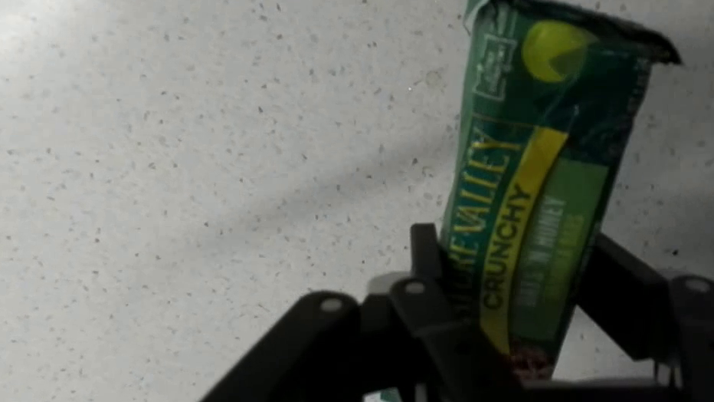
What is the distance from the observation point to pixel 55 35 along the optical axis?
26.7 centimetres

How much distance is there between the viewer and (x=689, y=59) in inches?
8.42

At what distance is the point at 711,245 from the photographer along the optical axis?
24.0cm

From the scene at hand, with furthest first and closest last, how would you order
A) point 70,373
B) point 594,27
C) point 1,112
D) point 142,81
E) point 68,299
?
point 70,373 > point 68,299 > point 1,112 > point 142,81 > point 594,27

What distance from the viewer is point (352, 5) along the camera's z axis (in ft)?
0.768

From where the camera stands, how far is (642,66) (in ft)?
0.365

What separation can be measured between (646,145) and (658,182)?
0.060 feet

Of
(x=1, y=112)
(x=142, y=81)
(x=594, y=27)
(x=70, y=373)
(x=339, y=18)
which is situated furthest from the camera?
(x=70, y=373)

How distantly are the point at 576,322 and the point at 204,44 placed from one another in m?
0.219

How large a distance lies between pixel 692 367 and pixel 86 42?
0.271 metres

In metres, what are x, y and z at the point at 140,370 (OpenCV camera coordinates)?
(-0.124, 0.098, 0.336)

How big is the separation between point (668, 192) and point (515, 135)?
153 mm

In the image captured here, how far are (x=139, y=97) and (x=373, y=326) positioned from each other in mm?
198

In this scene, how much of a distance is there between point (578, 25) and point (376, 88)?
0.139 m

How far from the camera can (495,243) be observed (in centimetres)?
13.4

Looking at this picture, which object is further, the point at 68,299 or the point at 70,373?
the point at 70,373

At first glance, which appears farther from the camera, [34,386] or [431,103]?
[34,386]

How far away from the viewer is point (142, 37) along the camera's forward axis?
25.9 cm

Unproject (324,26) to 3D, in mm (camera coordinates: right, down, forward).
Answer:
(-14, -74, 240)

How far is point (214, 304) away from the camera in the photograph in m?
0.308

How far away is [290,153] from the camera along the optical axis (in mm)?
265

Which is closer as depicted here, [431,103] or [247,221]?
[431,103]

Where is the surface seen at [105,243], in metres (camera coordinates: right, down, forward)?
(-0.132, 0.022, 0.307)
